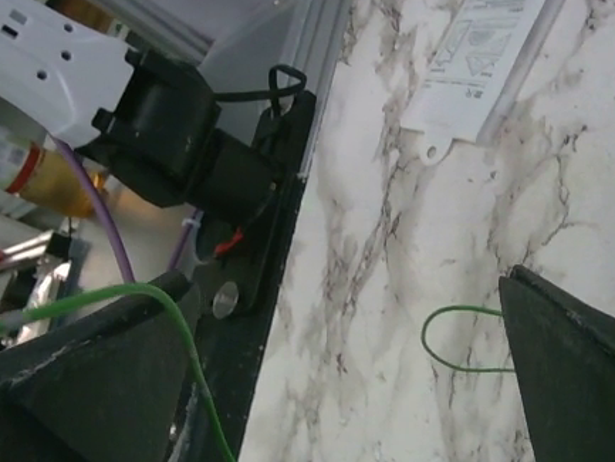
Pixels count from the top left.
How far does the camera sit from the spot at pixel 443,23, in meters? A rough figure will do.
It's about 0.39 m away.
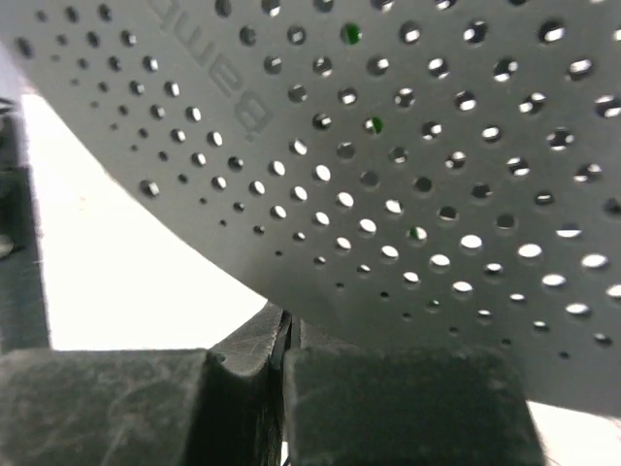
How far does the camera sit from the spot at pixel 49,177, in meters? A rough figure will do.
It's about 0.46 m away.
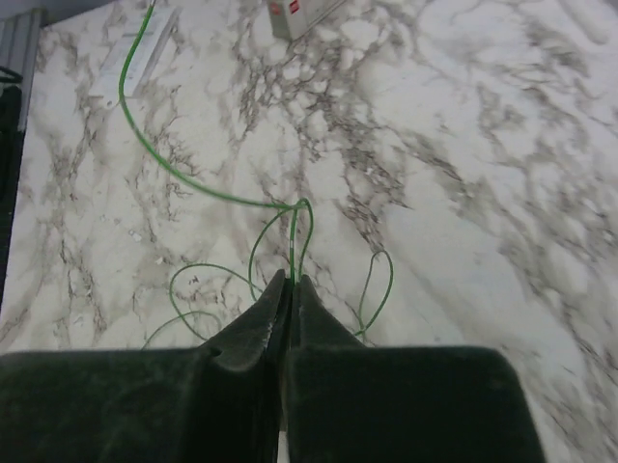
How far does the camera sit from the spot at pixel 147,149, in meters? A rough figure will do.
It's about 0.44 m away.
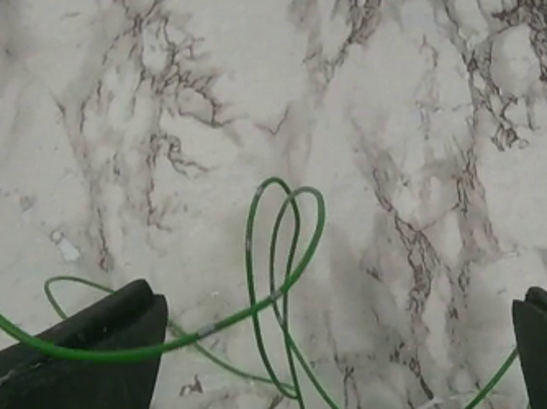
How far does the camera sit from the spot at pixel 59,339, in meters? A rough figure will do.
It's about 0.12 m away.
